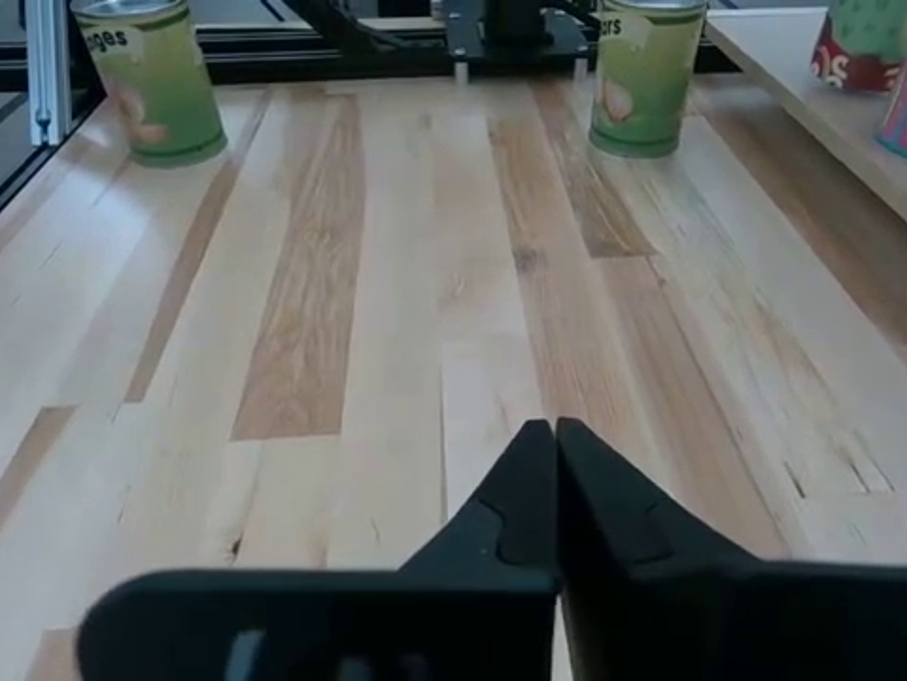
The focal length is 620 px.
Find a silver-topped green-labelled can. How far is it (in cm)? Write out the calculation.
Position in the image: (140, 36)
Edge pixels: (107, 89), (203, 62)
Size in the image = √((203 - 107)² + (89 - 62)²) = 100 px
True size ≈ 6.4 cm
Distance from the camera = focal length · true size / size in the image = 620 · 6.4 / 100 = 39.7 cm
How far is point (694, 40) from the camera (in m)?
0.401
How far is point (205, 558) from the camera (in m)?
0.221
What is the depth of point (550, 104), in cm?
51.3
